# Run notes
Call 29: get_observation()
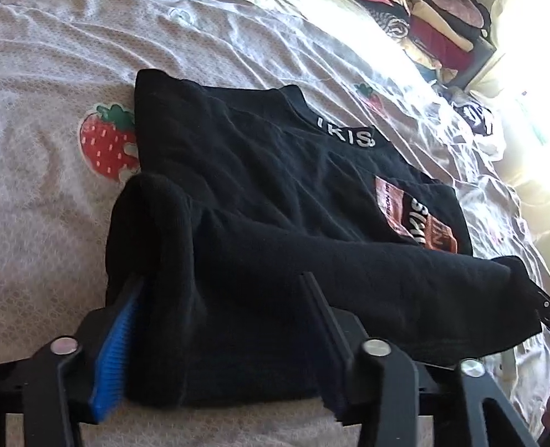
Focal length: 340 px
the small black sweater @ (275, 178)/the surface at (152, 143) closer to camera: The surface at (152, 143)
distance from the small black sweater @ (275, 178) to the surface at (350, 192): 0.084 meters
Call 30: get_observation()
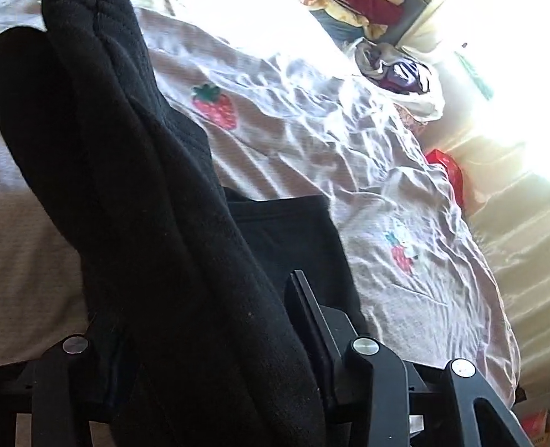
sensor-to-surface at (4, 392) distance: 0.054 meters
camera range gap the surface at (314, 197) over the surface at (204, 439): 0.275 meters
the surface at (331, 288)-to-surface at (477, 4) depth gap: 0.978 meters
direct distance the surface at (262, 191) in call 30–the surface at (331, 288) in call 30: 0.122 meters
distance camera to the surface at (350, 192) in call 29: 0.286 meters
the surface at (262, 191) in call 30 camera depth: 0.352 meters
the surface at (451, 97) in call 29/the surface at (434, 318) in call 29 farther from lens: The surface at (451, 97) in call 29
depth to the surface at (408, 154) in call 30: 0.605 meters
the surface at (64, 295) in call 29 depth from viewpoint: 0.143 meters
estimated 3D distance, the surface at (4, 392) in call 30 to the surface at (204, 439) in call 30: 0.050 meters
